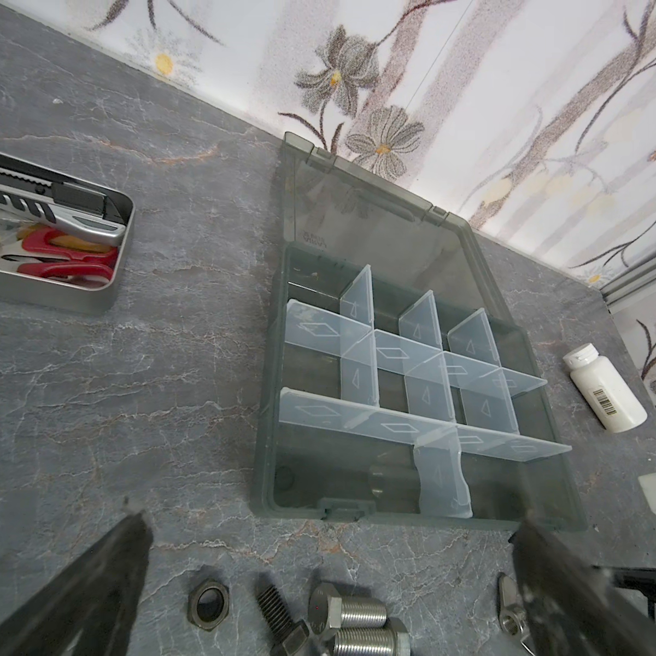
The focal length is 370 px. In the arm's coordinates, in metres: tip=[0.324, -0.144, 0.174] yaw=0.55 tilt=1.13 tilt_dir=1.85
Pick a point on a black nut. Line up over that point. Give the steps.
Black nut: pixel (210, 599)
Where the gripper would land: (190, 562)
Offset right in the image: about 0.013 m
Offset up in the image: about -0.017 m
Image right, in the arm's axes = (cos(yaw), sin(yaw)) = (cos(0.55), sin(0.55)) = (0.853, 0.523)
Image up, in the arm's axes = (-sin(yaw), cos(yaw)) = (-0.523, 0.853)
Move = offset right * image right + offset up * image up = 0.013 * (0.853, 0.523) + (-0.017) * (-0.523, 0.853) = (0.020, -0.008) m
New position = tip + move = (0.324, -0.144) + (0.020, -0.008) = (0.344, -0.152) m
Length of the move = sqrt(0.020^2 + (-0.008)^2) = 0.022 m
Lined up to begin with (within 0.02 m)? 0.022 >= 0.02, so no
